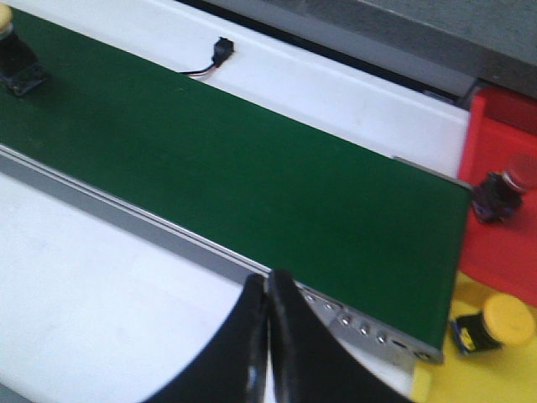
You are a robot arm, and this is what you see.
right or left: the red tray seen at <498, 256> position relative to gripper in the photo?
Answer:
right
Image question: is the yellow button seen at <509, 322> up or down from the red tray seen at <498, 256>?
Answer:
down
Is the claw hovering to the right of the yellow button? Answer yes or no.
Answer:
no
